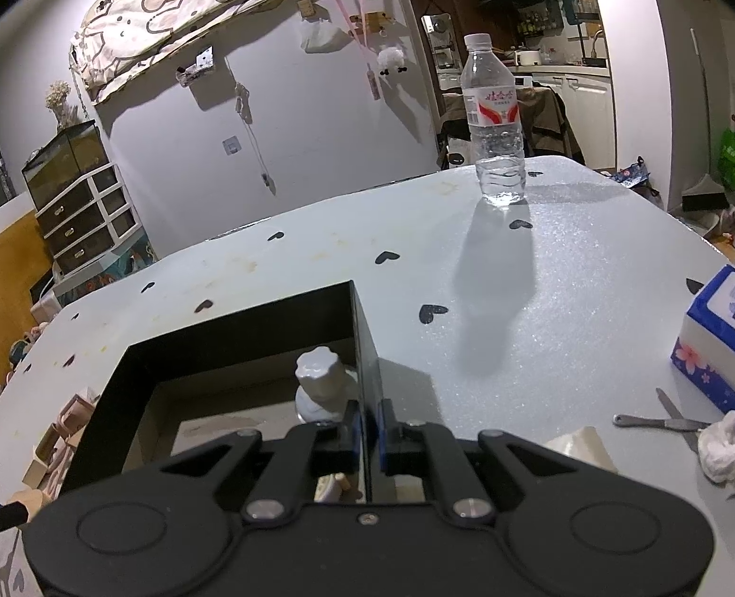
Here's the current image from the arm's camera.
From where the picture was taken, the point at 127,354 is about 22.9 cm away.
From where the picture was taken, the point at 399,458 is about 8.4 cm away.
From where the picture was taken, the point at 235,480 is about 6.6 cm away.
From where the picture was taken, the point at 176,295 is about 46.1 cm away.
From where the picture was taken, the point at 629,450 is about 14.1 cm away.
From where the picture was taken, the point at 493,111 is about 35.2 cm away.
